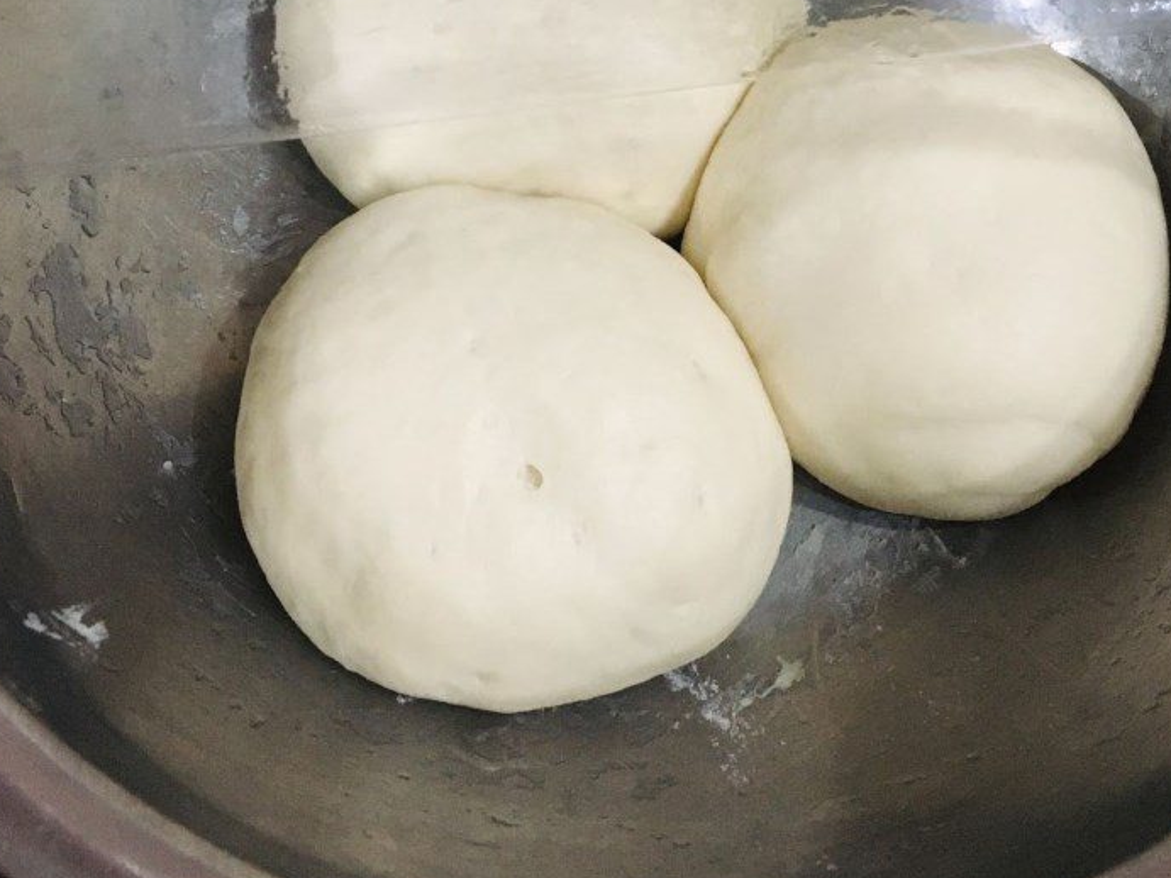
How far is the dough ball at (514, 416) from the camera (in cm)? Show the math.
Edges: (234, 455), (790, 455)
Physical size ≈ 9.9 cm
Apparent size = 790 − 234 = 556 px
Focal length ≈ 1580 px
Depth = focal length × physical size ÷ apparent size = 1580 × 9.9 ÷ 556 = 28.1 cm
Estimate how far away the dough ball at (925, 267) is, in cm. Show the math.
Edges: (934, 16), (934, 521)
Physical size ≈ 9.6 cm
Apparent size = 521 − 16 = 505 px
Depth = focal length × physical size ÷ apparent size = 1580 × 9.6 ÷ 505 = 30.0 cm
